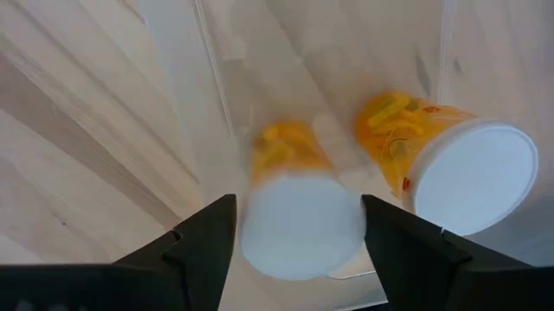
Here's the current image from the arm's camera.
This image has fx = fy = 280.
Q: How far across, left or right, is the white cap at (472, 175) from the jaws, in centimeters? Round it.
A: 6 centimeters right or so.
